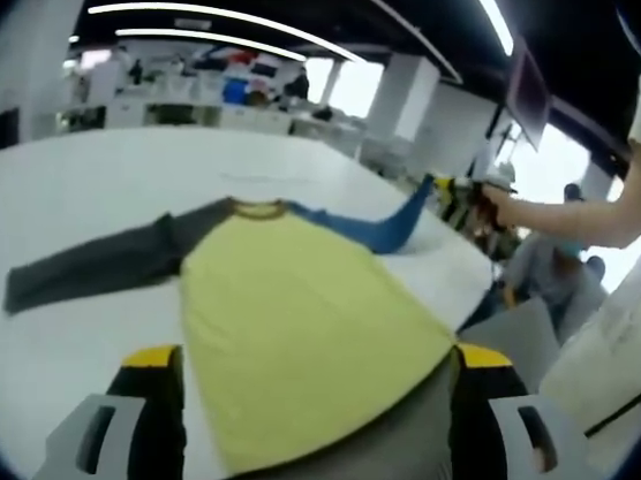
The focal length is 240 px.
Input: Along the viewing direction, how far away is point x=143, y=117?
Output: That's 1.59m.
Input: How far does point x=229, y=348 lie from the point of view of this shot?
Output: Around 0.23m.
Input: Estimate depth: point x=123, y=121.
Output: That's 1.45m.
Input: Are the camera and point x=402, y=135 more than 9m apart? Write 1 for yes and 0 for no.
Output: 0
